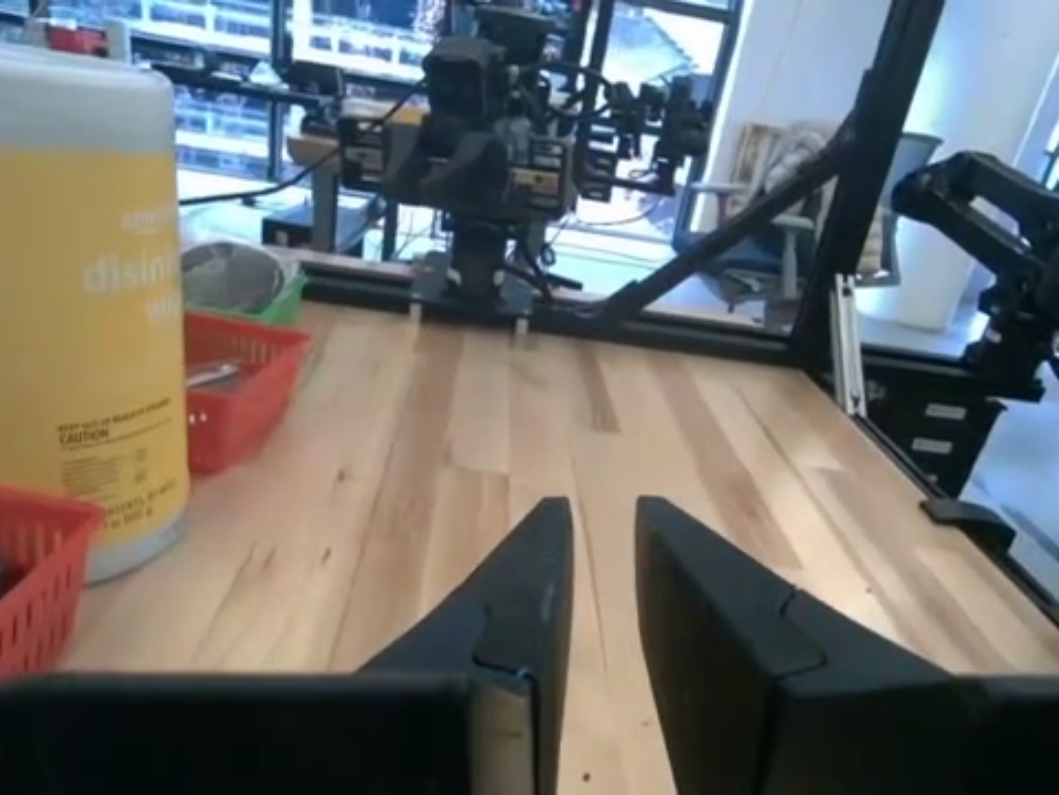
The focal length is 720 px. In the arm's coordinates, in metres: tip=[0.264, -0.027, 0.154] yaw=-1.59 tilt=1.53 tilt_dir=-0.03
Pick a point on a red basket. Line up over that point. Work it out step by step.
Red basket: at (237, 416)
Going straight down, the gripper lands: below the image
Gap right in the image ≈ -0.169 m
Gap up in the image ≈ 0.274 m
Image right, in the arm's axes = (cos(yaw), sin(yaw)) = (cos(-1.59), sin(-1.59)) = (-0.019, -1.000)
Image up, in the arm's axes = (-sin(yaw), cos(yaw)) = (1.000, -0.019)
Move = gap right × image right + gap up × image up = -0.169 × (-0.019, -1.000) + 0.274 × (1.000, -0.019) = (0.277, 0.164) m
Goal = tip + move = (0.264, -0.027) + (0.277, 0.164) = (0.541, 0.137) m
Length of the move = √(0.277² + 0.164²) = 0.322 m
Lined up to begin with (within 0.02 m)? 0.322 ≥ 0.02, so no
